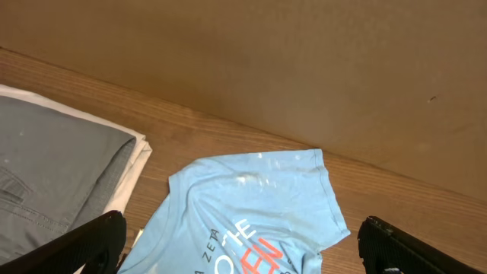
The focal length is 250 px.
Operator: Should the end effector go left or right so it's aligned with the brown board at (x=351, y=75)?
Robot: right
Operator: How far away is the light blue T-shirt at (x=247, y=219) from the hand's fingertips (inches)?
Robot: 14.6
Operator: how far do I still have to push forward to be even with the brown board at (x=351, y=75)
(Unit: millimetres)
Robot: 282
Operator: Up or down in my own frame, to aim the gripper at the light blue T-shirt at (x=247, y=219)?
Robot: down
